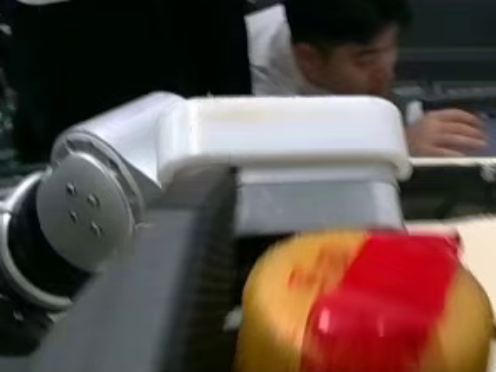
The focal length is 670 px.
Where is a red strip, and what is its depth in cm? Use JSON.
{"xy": [370, 327], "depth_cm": 7.2}
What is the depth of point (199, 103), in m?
0.120
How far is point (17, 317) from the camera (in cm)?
28.8
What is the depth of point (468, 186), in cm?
13.5
